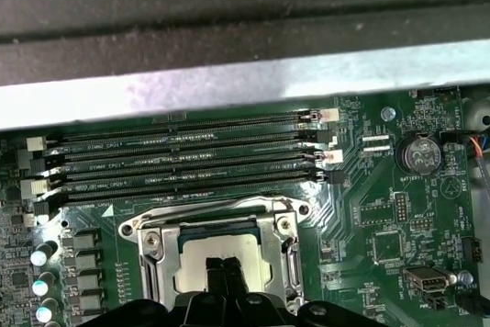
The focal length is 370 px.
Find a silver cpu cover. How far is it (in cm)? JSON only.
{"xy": [253, 229], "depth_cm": 18.7}
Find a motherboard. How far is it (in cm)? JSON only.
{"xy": [18, 217], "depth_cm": 18.7}
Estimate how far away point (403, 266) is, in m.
0.20
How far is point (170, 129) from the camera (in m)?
0.19
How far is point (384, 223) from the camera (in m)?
0.20
